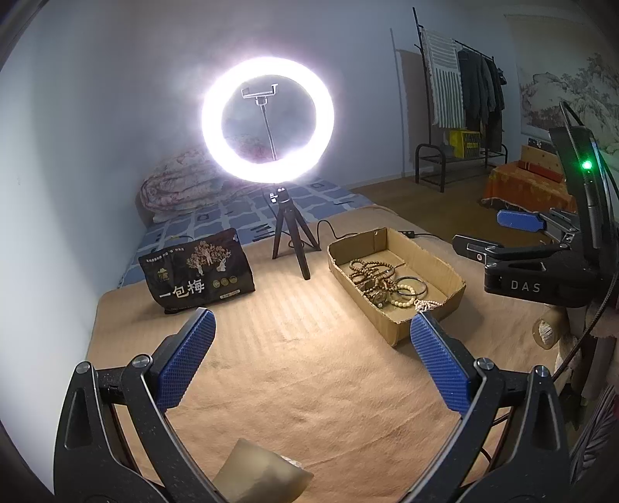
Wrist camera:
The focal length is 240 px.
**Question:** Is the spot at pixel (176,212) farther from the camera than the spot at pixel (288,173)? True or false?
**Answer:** true

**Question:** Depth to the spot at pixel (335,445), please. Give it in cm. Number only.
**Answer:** 21.7

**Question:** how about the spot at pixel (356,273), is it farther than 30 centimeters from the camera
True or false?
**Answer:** true

